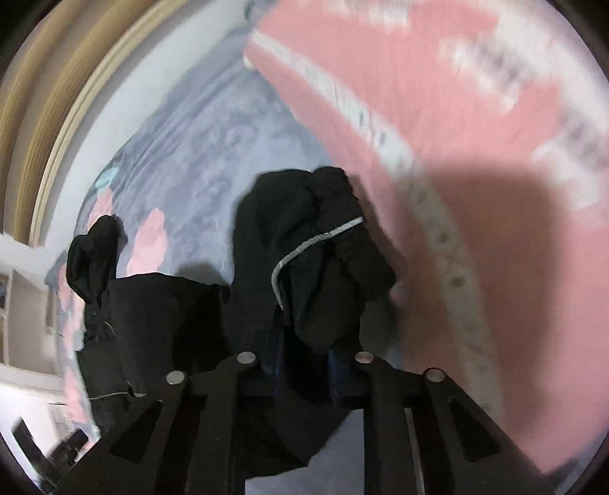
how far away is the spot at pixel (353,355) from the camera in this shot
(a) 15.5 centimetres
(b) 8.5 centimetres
(b) 8.5 centimetres
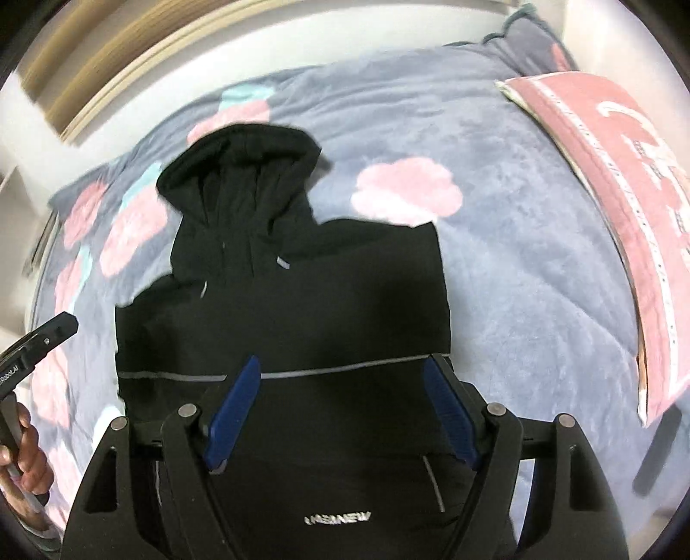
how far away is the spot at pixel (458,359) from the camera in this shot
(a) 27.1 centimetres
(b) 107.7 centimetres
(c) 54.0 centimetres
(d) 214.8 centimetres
(a) 27.1 centimetres
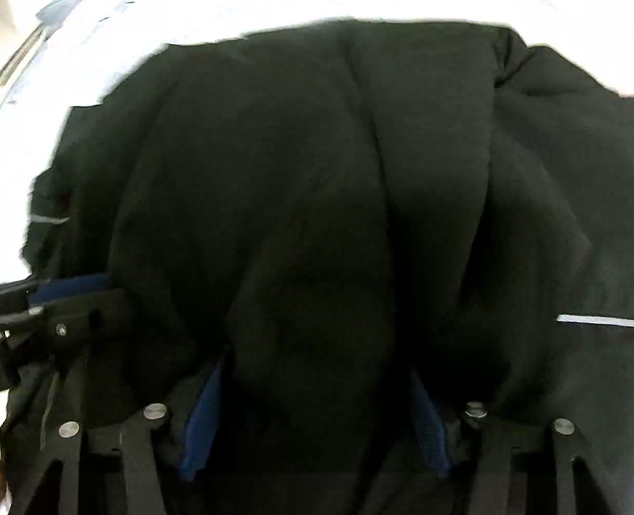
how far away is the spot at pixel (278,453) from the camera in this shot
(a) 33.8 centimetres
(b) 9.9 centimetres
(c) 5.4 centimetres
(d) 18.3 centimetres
(b) 9.9 centimetres
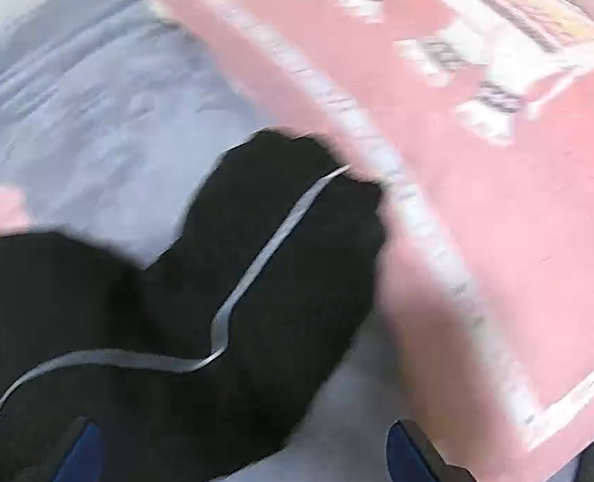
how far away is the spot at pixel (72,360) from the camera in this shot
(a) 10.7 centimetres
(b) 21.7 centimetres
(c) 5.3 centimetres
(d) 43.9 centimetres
(b) 21.7 centimetres
